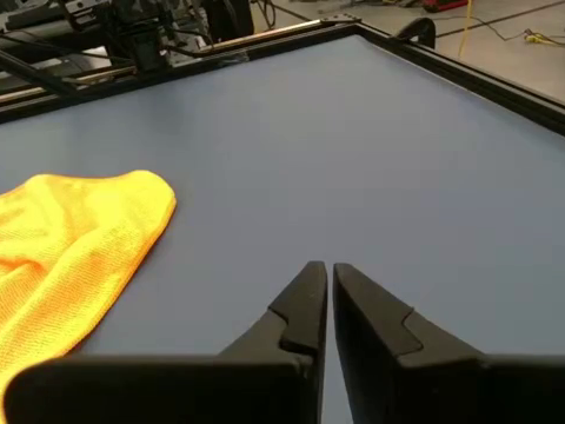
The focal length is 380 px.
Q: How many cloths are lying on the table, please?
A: Just one.
Q: Please report the distance between the lens and the towel @ 18,259. Use inches. Digits only.
A: 12.6
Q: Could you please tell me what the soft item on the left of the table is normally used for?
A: A cloth like that is normally used for wiping or drying things.
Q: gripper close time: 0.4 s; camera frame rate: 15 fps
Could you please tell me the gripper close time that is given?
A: 0.4 s
Q: Estimate the distance between the camera and the surface at 179,401. Use inches. Digits only.
A: 1.4
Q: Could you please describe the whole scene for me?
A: The camera looks down over a plain blue-grey tabletop bordered by a dark frame, with black gripper fingers at the bottom of the view. A yellow-orange cloth lies on the left side. Beyond the table, some dark equipment, cables and part of the floor can be seen.
Q: What's the length of the vector from the surface at 257,111 to the towel @ 18,259 in inches? Digits only.
A: 13.7
